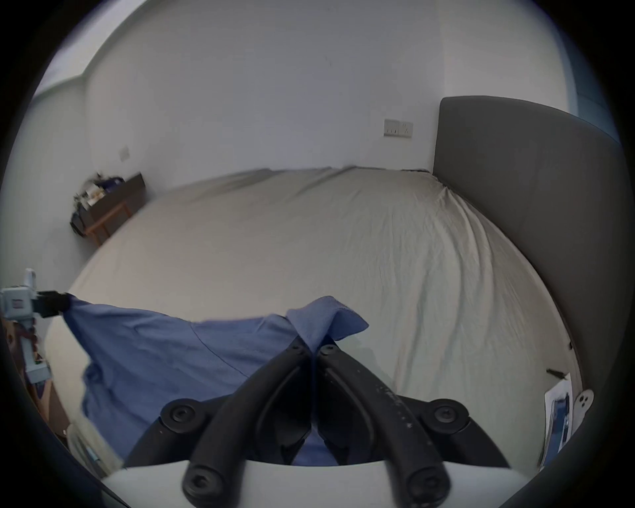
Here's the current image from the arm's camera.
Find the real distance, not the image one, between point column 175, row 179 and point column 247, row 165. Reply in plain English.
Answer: That's roughly 26in.
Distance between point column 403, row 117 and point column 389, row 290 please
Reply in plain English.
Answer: Roughly 40in.
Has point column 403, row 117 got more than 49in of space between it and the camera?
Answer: No
